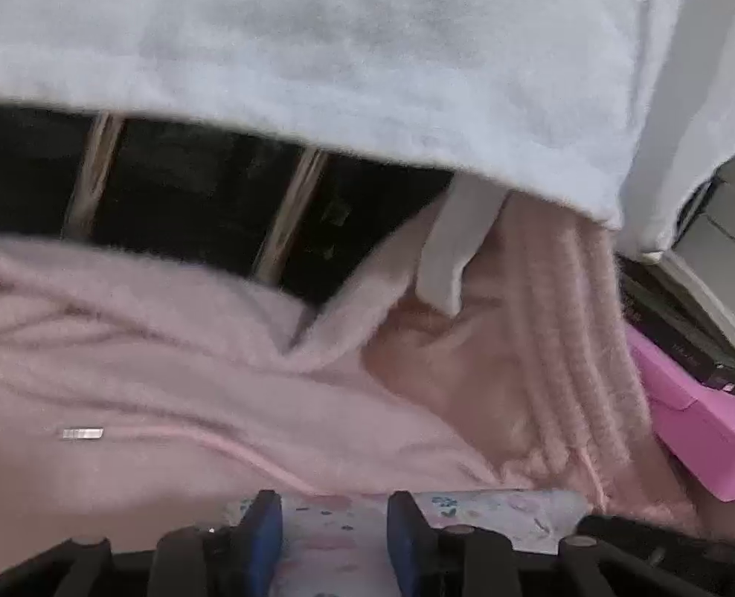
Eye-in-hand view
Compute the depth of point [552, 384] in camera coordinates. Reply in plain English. Point [552, 384] sits 30 cm from the camera.
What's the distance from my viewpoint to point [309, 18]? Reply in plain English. Point [309, 18] sits 21 cm from the camera.
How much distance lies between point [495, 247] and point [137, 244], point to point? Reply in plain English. The Euclidean distance from point [495, 247] to point [137, 244] measures 21 cm.
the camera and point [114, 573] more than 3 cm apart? yes
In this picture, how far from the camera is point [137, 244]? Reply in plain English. The camera is separated from point [137, 244] by 32 cm.
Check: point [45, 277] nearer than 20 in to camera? yes
